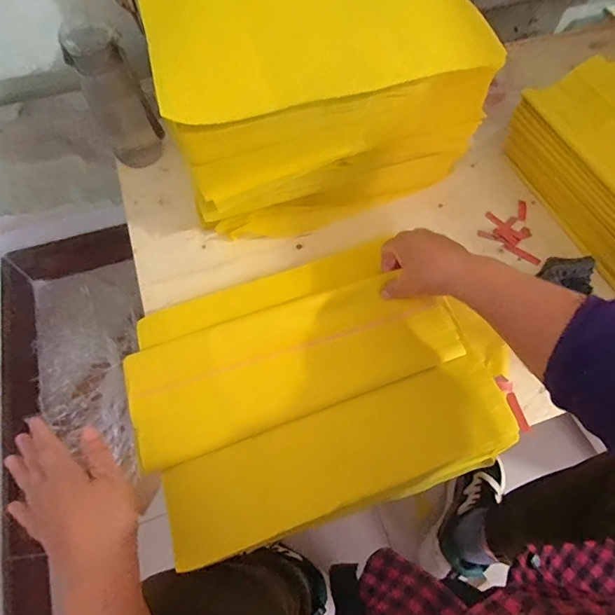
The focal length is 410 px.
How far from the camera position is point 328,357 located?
18.75 inches

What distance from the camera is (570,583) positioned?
16.23 inches

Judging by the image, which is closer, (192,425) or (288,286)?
(192,425)

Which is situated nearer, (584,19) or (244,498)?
(244,498)

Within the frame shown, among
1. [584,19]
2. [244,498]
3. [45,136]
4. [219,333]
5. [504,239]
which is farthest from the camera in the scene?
[584,19]

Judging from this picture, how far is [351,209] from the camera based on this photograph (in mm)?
589

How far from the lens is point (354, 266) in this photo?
0.505 m

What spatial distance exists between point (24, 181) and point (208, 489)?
0.729 m

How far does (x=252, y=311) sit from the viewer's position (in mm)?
496

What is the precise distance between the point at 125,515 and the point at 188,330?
20.6cm

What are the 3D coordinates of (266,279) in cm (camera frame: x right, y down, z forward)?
(-5.1, -3.5, 51.7)

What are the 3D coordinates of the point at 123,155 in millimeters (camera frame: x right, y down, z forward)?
(-275, -227, 616)

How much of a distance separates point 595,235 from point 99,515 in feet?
2.092

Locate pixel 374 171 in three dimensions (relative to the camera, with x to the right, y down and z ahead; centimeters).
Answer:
(8.8, -17.9, 54.0)

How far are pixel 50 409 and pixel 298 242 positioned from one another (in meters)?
0.686

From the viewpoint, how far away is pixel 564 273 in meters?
0.512

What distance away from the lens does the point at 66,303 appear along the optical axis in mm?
972

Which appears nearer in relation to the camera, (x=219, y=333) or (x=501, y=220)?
(x=219, y=333)

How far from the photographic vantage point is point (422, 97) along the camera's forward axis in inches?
17.38

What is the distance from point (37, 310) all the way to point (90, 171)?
382mm

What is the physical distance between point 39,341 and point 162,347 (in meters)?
0.646

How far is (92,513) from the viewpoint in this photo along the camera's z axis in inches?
12.64

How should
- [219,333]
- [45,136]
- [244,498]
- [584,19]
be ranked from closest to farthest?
[244,498]
[219,333]
[45,136]
[584,19]
